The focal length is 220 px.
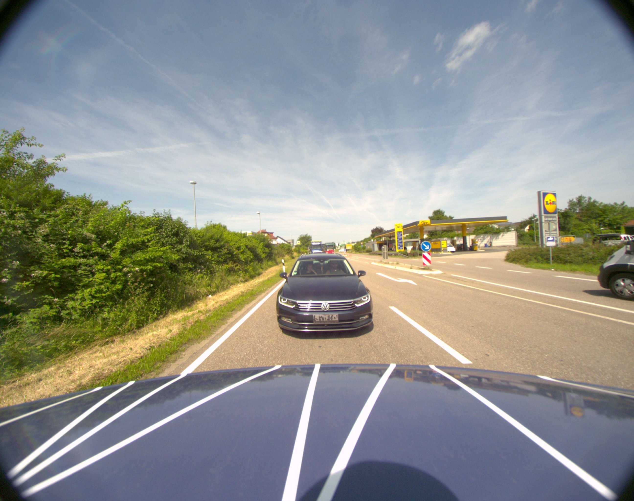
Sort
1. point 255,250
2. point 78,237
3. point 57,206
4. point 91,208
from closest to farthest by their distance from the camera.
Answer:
point 78,237 < point 57,206 < point 91,208 < point 255,250

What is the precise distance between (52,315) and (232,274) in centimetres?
966

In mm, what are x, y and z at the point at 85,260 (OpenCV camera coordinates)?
(-6540, 210, 6259)

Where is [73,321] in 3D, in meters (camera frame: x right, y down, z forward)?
(-5.71, 1.60, 5.19)

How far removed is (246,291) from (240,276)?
21.3 feet

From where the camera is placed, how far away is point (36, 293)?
519cm

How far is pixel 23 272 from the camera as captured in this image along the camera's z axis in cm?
534

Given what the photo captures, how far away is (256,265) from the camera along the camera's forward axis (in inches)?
783

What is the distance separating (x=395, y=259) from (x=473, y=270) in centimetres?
1626

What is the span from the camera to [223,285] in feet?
39.7

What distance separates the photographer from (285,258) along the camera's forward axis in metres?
35.1

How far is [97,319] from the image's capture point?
585 centimetres

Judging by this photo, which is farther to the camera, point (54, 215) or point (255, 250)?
point (255, 250)

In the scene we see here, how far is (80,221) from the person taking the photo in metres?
6.96

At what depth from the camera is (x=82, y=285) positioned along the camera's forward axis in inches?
224

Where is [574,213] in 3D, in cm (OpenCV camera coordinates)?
(6528, -1002, 5660)

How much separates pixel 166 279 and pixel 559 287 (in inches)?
579

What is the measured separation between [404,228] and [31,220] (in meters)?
46.2

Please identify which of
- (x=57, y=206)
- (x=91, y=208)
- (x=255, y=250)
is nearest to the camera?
(x=57, y=206)

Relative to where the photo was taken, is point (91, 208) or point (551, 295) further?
point (91, 208)

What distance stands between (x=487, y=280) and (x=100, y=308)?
14.4 meters

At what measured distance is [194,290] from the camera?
9888mm

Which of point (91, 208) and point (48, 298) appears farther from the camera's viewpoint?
point (91, 208)
